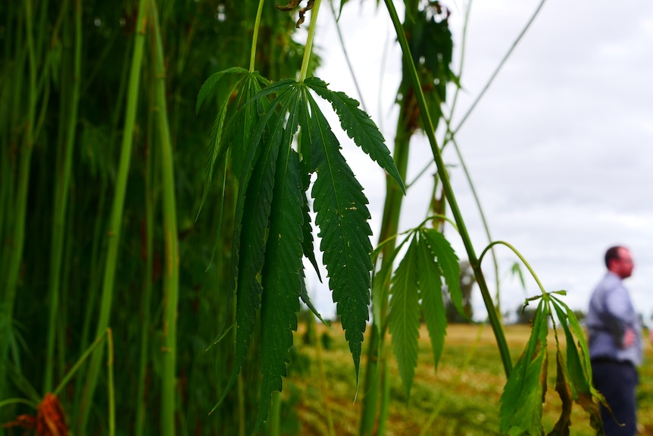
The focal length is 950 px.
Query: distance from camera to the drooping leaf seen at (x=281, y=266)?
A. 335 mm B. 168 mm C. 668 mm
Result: A
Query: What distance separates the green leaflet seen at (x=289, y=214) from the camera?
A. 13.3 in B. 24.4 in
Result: A
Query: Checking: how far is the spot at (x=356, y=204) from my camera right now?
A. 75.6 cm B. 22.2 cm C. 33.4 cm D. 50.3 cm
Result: C
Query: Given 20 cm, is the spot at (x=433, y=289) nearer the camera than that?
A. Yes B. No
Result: B
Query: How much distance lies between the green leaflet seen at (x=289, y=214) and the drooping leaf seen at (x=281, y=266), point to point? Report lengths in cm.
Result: 1.8 cm
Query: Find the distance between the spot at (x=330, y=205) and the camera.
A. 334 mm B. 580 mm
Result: A
